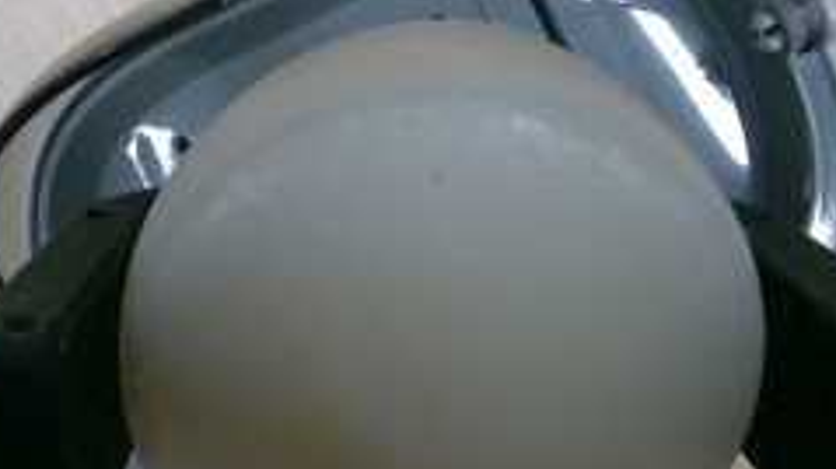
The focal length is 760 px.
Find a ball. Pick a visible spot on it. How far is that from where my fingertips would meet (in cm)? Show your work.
Where the fingertips would meet: pixel (412, 236), depth ≈ 11.2 cm
Ball: pixel (435, 313), depth ≈ 7.0 cm
Forward = object depth - fingertip depth = 7.0 - 11.2 = -4.2 cm
Right of the fingertips ≈ -0.1 cm
Down from the fingertips ≈ 0.5 cm
Straight-line distance = sqrt(forward^2 + right^2 + down^2) = sqrt((-4.2)^2 + (-0.1)^2 + 0.5^2) = 4.2 cm
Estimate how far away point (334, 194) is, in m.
0.067
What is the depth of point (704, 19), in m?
0.147
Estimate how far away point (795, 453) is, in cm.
7.5
